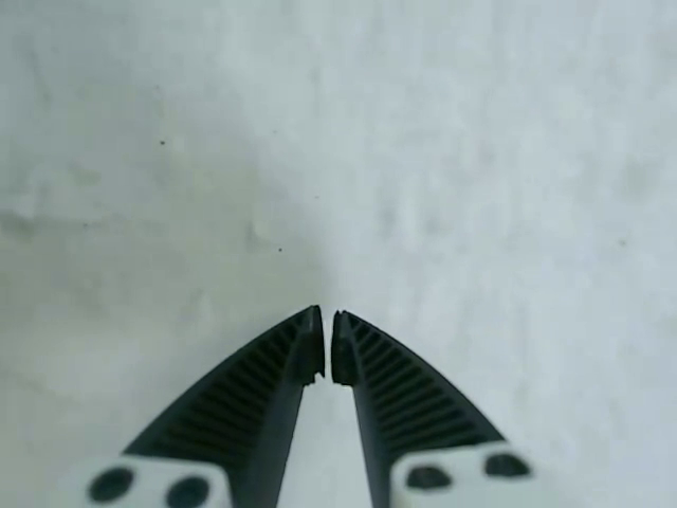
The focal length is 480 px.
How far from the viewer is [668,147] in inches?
5.06

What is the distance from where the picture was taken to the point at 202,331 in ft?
0.435

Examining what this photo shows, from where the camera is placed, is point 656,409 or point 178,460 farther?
point 656,409

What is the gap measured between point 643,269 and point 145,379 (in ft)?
0.469

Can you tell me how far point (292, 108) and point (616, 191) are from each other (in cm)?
8.9

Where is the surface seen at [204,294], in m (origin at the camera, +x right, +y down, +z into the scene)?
(-0.035, 0.013, 0.130)

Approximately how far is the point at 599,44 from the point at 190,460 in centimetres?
13.3

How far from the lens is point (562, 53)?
12.2 centimetres

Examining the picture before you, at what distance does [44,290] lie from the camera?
0.128m

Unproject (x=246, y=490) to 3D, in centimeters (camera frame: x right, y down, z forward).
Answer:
(-1.4, 4.0, 7.8)

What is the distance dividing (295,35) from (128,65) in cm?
4.1

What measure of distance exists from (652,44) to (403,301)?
0.302ft

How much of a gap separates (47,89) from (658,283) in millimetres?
170

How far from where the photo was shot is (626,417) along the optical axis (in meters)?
0.145

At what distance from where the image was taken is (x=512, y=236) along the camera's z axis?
13.1 cm

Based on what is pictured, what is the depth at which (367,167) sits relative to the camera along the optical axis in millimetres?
126

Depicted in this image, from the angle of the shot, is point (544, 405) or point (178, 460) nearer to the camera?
point (178, 460)

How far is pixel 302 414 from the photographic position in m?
0.139

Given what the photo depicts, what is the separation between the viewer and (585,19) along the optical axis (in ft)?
0.397

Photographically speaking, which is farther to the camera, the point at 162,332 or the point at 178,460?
the point at 162,332

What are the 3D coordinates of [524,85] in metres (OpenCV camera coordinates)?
(0.049, -0.041, 0.123)
